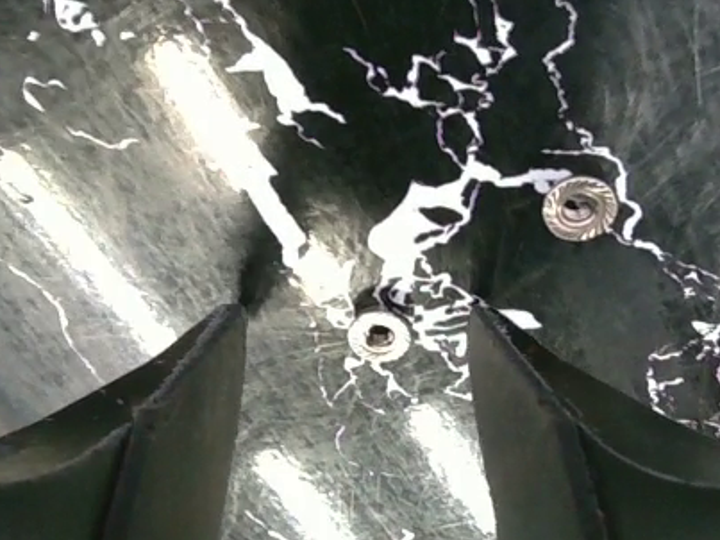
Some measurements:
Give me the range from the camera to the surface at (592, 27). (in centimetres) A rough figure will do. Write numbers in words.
twelve centimetres
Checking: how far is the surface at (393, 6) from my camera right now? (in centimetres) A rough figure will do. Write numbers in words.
twelve centimetres
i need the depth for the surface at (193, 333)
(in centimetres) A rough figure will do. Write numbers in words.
thirteen centimetres
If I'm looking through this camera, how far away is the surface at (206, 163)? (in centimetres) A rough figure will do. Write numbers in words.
fourteen centimetres
